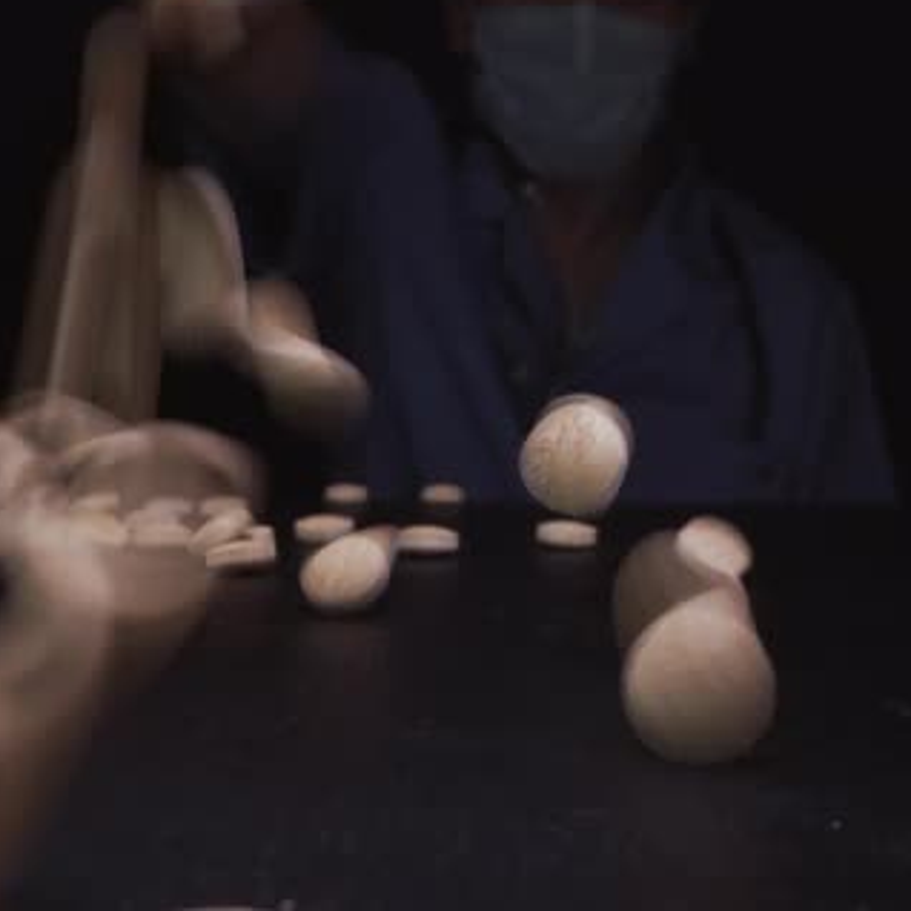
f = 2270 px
What's the camera's distance to the blue face mask seen at (571, 84)? Report lengths in feet. Round it. 5 ft
Along the viewing direction, how far away is the blue scrub top seen at (511, 348)? Report lengths in feet. Round it. 5 ft
